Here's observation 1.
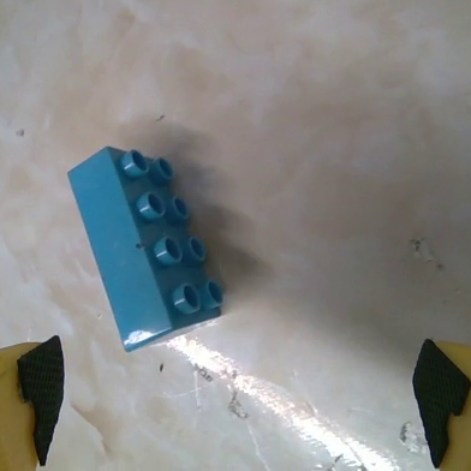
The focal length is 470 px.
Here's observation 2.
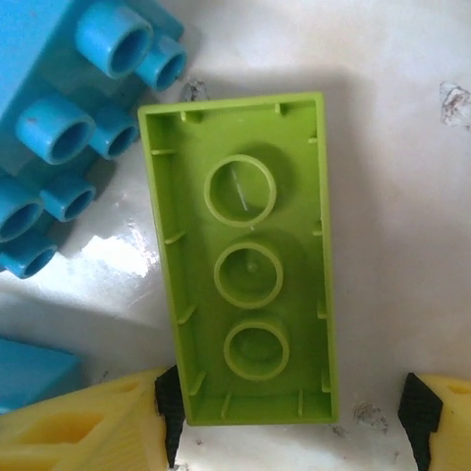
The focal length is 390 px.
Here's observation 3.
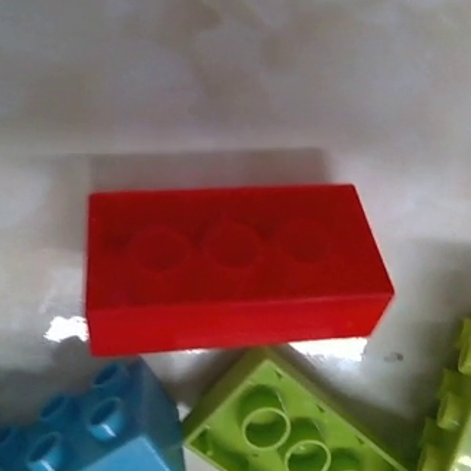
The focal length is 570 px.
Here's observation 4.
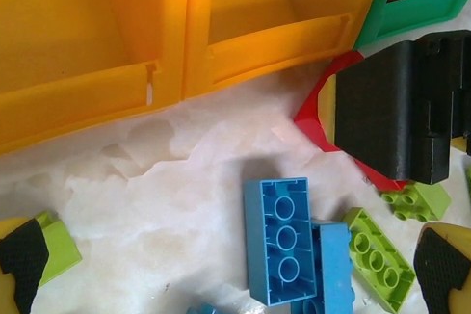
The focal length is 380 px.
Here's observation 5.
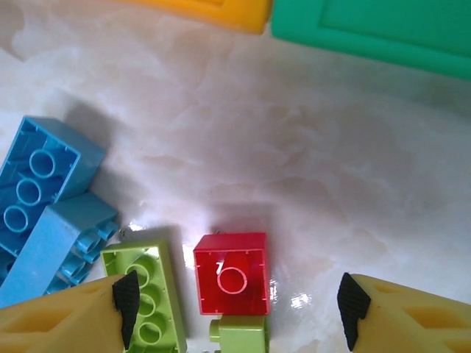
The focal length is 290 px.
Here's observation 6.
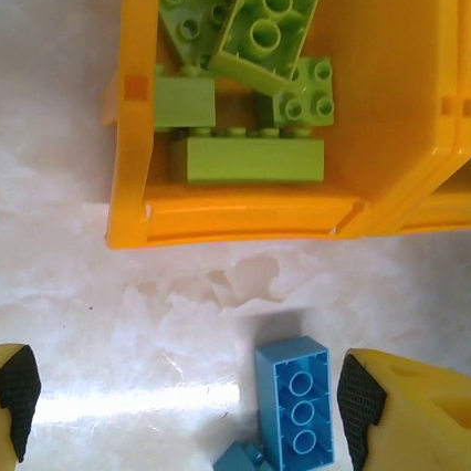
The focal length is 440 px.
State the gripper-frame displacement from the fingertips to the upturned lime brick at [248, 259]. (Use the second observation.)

left 0.009 m, then up 0.035 m, then back 0.001 m

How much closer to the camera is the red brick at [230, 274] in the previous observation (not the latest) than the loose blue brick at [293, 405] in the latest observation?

0.085 m

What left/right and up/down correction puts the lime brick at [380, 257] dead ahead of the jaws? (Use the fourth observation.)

right 0.099 m, then down 0.126 m

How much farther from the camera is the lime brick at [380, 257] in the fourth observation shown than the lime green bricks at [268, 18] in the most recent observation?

0.068 m

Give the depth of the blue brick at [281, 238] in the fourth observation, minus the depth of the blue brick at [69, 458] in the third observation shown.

0.087 m

